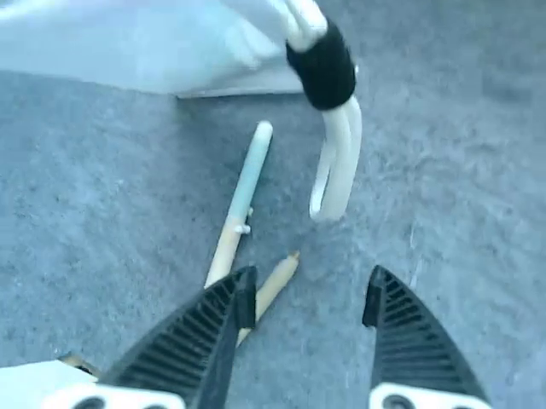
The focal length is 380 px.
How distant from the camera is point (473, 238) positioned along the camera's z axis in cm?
21.7

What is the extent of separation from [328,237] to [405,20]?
166mm

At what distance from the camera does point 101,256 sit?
0.270 metres

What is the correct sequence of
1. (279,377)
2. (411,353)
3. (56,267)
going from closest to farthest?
(411,353) < (279,377) < (56,267)

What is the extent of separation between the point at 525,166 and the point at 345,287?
12.5 cm

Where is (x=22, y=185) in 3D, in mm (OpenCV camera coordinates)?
(-208, -15, 307)

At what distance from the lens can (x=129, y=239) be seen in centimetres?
26.9

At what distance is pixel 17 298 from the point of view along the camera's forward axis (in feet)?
0.906

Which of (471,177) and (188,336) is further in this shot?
(471,177)

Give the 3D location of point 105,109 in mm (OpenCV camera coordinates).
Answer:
(-144, -77, 312)

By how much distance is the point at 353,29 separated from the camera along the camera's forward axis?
28.2cm

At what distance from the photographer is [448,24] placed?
10.44 inches

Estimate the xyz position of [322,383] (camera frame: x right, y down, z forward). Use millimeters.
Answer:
(21, 99, 213)

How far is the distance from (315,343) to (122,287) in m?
0.134

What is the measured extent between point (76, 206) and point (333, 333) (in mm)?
208

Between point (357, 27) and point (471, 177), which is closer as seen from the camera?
point (471, 177)

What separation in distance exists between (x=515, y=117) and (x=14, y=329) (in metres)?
0.359

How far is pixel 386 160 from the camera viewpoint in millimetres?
243

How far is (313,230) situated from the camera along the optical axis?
0.787 feet

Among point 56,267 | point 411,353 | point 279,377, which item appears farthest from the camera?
point 56,267

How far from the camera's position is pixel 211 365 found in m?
0.090

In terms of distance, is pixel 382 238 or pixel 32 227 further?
pixel 32 227

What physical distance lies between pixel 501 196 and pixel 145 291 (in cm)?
22.6
